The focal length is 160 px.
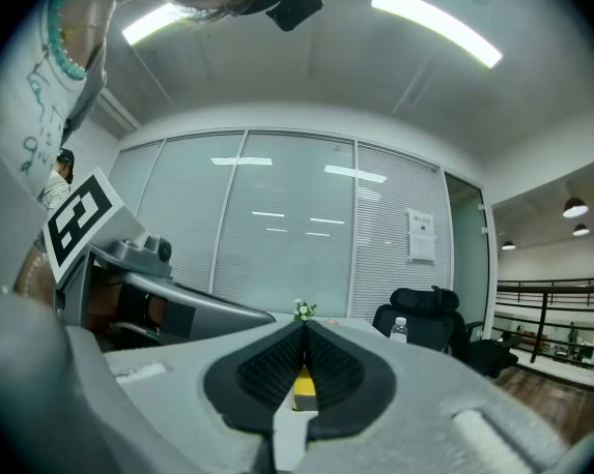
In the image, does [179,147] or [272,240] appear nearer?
[272,240]

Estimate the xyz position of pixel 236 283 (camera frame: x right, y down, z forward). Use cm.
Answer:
(-48.0, 36.3, 117.7)

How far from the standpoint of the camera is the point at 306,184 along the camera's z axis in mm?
1324

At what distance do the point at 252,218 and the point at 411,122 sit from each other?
7.428 ft

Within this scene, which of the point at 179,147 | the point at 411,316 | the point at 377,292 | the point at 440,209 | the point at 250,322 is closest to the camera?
the point at 250,322

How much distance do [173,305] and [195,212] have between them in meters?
1.50

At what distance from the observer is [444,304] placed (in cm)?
66.4

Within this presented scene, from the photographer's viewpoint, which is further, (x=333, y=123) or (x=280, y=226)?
(x=333, y=123)

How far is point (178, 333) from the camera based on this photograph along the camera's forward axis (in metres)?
0.07

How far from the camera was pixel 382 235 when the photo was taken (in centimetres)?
123.8

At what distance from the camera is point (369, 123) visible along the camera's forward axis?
4.765 ft

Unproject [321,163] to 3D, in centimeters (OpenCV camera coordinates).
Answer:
(22.5, -69.1, 136.7)

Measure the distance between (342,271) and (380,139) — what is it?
4.830 ft

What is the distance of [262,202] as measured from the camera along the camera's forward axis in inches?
51.03

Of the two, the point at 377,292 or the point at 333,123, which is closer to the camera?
the point at 377,292

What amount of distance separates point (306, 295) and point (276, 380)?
115.6 centimetres

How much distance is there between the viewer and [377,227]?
125.1 centimetres

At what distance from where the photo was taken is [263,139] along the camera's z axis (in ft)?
4.68

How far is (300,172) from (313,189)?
0.694ft

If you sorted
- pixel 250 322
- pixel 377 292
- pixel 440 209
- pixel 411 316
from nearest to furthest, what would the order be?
pixel 250 322 < pixel 411 316 < pixel 377 292 < pixel 440 209

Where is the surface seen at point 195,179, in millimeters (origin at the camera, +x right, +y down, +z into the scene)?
(-994, -564, 1350)

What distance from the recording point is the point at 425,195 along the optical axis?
131.2 centimetres

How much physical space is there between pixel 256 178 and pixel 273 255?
0.70 meters
